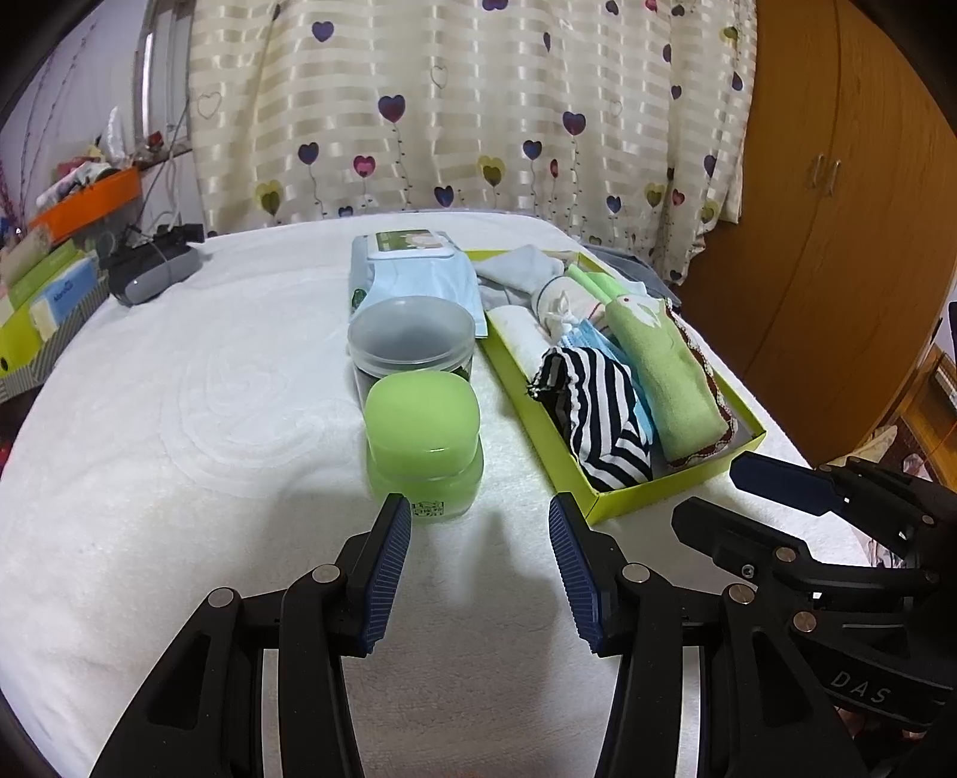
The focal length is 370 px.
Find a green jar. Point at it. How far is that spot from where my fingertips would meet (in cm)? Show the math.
Where the fingertips would meet: pixel (477, 502), depth ≈ 13.1 cm
Green jar: pixel (423, 446), depth ≈ 13.8 cm
Ahead = object depth - fingertip depth = 13.8 - 13.1 = 0.7 cm
Right of the fingertips ≈ -2.0 cm
Down from the fingertips ≈ -2.0 cm
Straight-line distance = √(ahead² + right² + down²) = √(0.7² + (-2.0)² + (-2.0)²) = 2.9 cm
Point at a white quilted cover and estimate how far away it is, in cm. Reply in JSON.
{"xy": [179, 419], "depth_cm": 20.1}
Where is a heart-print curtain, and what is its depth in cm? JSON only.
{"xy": [478, 108], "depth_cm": 58.4}
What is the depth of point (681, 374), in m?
0.19
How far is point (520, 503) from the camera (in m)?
0.19
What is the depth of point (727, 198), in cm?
73.4
